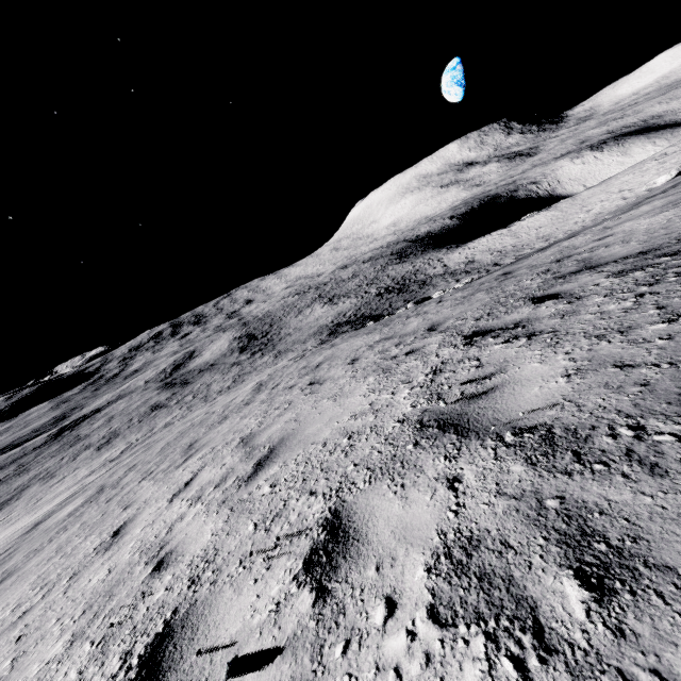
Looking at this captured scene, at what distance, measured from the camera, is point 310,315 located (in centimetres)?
6644

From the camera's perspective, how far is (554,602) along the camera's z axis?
40.2 inches

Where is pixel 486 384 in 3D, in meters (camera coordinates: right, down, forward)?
(1.18, 0.36, 2.74)

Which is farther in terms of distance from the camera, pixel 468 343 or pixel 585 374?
pixel 468 343

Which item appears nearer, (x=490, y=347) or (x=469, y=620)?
(x=469, y=620)

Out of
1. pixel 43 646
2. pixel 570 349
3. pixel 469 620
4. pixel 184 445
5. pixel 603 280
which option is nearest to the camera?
pixel 469 620

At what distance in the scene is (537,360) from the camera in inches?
105

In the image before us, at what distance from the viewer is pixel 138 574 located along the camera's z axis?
3074 mm

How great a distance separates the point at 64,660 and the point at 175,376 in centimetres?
7349

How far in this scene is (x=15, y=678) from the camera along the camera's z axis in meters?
2.59

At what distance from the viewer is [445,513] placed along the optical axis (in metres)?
1.62

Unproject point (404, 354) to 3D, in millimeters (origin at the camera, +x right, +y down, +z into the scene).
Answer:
(1061, 237, 5609)

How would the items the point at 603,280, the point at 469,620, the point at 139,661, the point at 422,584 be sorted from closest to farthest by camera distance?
the point at 469,620 < the point at 422,584 < the point at 139,661 < the point at 603,280

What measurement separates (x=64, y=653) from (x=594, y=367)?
165 inches

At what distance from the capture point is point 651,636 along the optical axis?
0.84 metres

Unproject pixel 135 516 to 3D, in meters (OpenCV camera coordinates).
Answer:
(-3.15, 2.71, 5.23)

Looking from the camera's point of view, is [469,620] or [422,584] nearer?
[469,620]

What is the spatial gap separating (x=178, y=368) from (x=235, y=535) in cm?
8182

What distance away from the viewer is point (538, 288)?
520 centimetres

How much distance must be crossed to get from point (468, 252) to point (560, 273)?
171 feet

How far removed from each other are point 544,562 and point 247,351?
197ft

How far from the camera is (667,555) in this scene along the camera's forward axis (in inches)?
38.6

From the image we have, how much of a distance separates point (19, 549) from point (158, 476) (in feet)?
16.6
